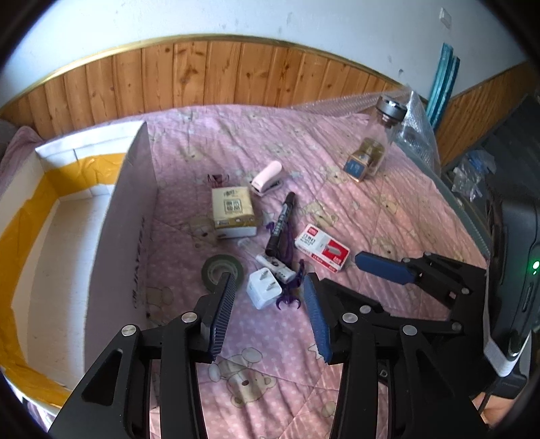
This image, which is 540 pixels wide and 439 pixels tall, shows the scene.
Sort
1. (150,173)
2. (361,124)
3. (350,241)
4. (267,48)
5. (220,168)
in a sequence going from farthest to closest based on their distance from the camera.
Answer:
(361,124) > (267,48) > (220,168) > (350,241) > (150,173)

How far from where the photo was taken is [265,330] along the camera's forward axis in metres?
0.20

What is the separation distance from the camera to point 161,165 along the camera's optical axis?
0.34m

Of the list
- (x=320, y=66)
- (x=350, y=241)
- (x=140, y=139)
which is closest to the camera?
(x=140, y=139)

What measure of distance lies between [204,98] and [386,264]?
1.991 ft

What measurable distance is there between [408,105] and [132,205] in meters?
0.96

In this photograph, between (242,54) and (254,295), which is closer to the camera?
(254,295)

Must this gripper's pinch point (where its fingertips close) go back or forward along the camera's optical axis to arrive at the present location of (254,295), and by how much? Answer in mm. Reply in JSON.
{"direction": "forward", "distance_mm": 70}

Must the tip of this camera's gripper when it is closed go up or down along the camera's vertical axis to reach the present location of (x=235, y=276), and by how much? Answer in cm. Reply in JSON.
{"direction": "down", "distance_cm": 2.5}

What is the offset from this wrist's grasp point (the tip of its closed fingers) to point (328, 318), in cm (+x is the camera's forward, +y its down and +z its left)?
(-5.4, 0.4, -2.6)

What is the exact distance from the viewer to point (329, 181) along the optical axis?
0.38 m

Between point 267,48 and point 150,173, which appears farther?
point 267,48

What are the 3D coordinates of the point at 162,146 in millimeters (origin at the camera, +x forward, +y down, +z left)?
(374, -161, 219)

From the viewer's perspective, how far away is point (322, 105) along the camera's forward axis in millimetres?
612

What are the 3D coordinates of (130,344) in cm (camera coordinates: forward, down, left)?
(5.6, 4.5, 5.1)

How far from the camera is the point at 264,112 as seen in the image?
1.796 ft

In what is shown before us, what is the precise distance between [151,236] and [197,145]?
227mm

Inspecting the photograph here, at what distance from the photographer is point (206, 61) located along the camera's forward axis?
42.2 centimetres

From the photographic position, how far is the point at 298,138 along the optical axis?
476 mm

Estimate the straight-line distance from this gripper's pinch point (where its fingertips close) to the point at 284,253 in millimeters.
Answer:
130

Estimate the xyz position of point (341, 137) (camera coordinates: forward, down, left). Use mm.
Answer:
(534, -246, -212)

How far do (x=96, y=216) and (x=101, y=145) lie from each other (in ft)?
0.36

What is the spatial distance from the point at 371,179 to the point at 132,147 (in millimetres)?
450

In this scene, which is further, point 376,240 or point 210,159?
point 210,159

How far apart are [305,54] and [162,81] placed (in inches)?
16.54

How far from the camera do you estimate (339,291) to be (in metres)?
0.13

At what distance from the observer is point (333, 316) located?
78 mm
